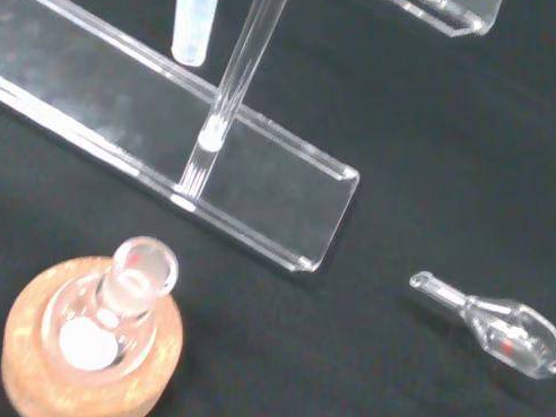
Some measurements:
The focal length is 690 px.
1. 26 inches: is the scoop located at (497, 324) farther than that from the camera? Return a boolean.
False
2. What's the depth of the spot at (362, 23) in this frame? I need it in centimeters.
61 centimeters
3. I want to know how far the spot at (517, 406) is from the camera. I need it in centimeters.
42 centimeters
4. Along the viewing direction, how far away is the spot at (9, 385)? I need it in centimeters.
31 centimeters
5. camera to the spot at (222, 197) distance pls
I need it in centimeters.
43 centimeters
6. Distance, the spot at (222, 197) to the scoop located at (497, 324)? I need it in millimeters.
193 millimeters
